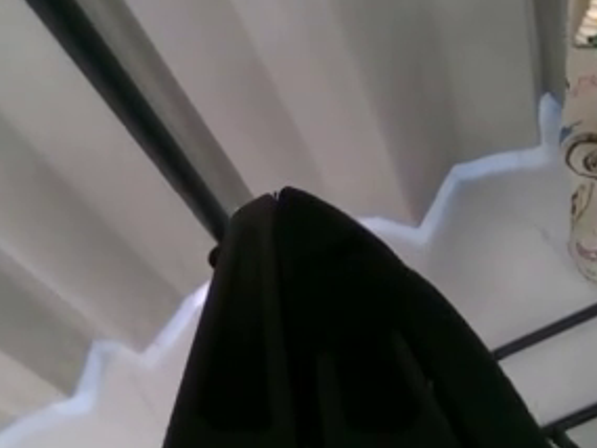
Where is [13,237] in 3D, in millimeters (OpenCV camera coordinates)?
(-461, 22, 1063)

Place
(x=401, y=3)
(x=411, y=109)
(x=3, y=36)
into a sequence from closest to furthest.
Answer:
1. (x=3, y=36)
2. (x=401, y=3)
3. (x=411, y=109)

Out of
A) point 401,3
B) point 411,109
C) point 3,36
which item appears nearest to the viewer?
point 3,36

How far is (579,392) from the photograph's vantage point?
1131 millimetres

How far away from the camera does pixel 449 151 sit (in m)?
1.317

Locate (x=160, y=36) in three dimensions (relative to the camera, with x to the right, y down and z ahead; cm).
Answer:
(-19.1, -25.8, 93.0)

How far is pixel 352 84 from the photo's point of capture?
107.3cm

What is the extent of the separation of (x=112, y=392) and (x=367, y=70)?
0.779 meters

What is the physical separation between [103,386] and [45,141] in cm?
57.9

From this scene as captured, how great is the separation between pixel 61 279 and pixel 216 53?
0.501 m

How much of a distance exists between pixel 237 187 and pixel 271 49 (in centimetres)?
29.7

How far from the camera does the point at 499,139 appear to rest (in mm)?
1312

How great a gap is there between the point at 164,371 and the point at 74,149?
51.9 cm

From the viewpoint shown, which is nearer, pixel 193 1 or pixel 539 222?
pixel 193 1

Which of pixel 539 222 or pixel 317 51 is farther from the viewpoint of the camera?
pixel 539 222

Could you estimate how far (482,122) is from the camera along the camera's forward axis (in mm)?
1266

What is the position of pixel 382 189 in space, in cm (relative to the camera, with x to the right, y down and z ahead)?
(15.1, -6.3, 129.3)

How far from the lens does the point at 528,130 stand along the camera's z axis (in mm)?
1298

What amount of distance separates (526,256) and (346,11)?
56.2 centimetres

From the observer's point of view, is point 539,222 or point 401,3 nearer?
point 401,3

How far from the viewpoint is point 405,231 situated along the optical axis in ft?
4.327

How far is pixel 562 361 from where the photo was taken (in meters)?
1.158

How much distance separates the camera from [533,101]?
1228 mm
